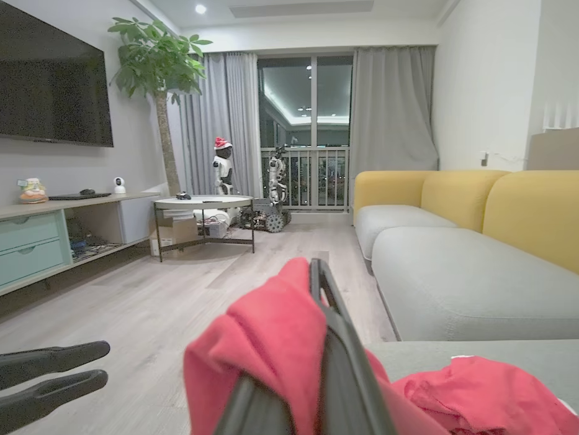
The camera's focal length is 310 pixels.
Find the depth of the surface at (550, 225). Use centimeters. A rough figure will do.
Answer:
113 cm
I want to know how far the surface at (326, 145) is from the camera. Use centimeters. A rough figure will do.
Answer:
406 cm
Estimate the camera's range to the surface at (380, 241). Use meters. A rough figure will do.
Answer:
1.65 m
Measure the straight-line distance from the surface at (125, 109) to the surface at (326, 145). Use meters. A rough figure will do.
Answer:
2.30 m
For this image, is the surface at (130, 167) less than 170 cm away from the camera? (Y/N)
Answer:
N
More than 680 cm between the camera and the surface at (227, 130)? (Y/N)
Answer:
N
